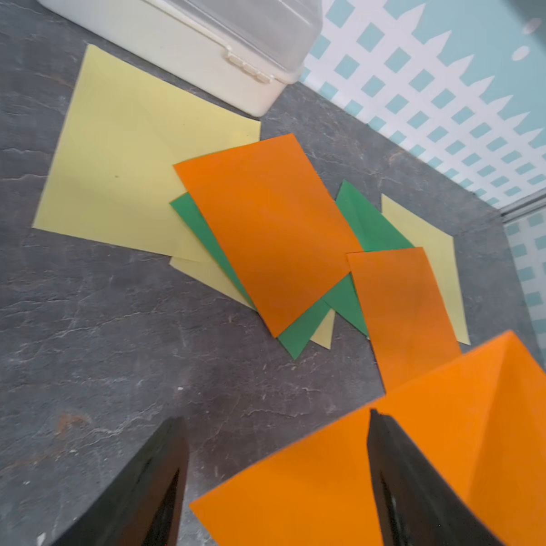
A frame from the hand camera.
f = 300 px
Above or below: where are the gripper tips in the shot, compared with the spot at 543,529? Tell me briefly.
In the shot, the gripper tips are above the spot at 543,529.
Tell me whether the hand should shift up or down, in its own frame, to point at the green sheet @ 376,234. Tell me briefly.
Move down.
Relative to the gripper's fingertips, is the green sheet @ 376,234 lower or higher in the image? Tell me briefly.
The green sheet @ 376,234 is higher in the image.
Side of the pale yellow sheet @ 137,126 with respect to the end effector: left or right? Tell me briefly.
Going by the photo, left.
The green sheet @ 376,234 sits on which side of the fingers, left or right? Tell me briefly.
That's right.
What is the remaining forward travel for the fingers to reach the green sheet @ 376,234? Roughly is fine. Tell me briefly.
Close to 14 inches.
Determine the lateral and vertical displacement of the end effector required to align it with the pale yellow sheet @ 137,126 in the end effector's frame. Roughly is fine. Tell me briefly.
It's 5 inches left and 3 inches up.
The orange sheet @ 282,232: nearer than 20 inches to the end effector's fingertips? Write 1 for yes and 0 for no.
1
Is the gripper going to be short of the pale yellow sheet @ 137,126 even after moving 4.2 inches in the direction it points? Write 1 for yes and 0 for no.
1
